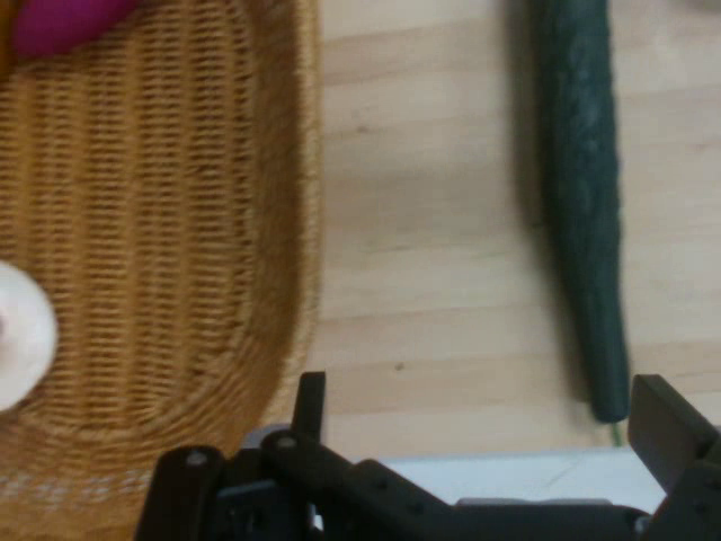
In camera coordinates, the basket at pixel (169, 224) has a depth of 14.0in.
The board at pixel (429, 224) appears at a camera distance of 13.3in.
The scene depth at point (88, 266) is 14.1in.
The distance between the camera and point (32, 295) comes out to 14.1in.
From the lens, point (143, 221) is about 14.0in away.
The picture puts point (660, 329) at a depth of 12.6in.
